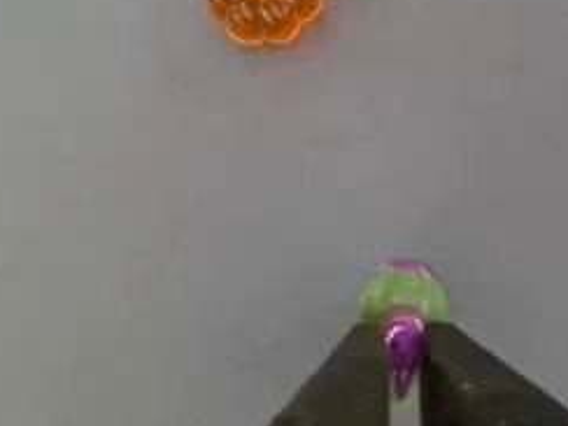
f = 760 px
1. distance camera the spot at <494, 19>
Approximately 6.2 inches
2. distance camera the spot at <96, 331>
Approximately 6.5 inches
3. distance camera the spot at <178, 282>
Approximately 6.4 inches
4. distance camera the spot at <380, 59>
Approximately 6.3 inches
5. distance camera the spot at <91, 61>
Approximately 6.6 inches
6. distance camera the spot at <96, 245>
Approximately 6.5 inches
